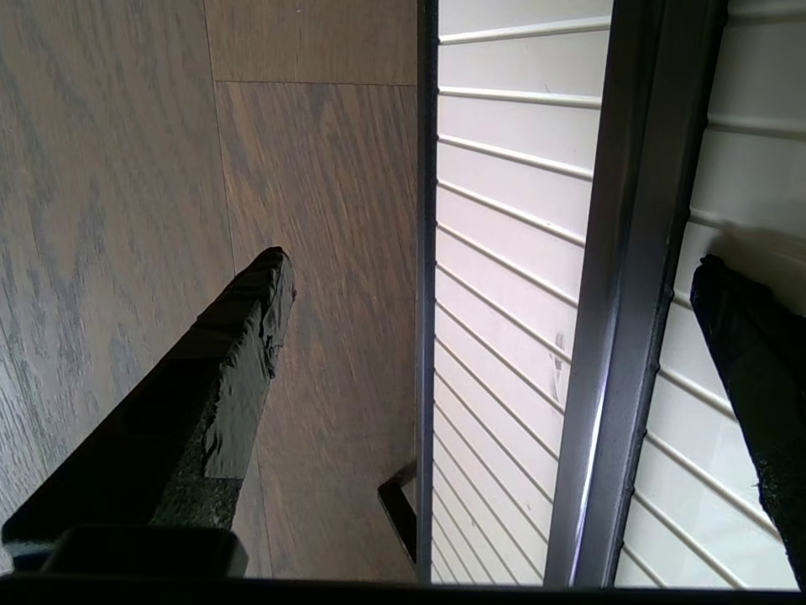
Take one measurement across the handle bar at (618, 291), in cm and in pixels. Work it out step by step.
Actual size ≈ 2.5 cm
Edge pixels: (581, 287), (671, 297)
Size in pixels = √((671 - 581)² + (297 - 287)²) = 91 px
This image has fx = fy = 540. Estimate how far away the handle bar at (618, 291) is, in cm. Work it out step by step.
Distance = focal length · actual size / size in pixels = 540 · 2.5 / 91 = 14.8 cm
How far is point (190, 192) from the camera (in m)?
0.33
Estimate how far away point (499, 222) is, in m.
0.22
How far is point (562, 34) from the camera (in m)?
0.17
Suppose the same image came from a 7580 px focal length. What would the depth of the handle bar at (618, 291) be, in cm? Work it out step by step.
Distance = focal length · actual size / size in pixels = 7580 · 2.5 / 91 = 208.2 cm
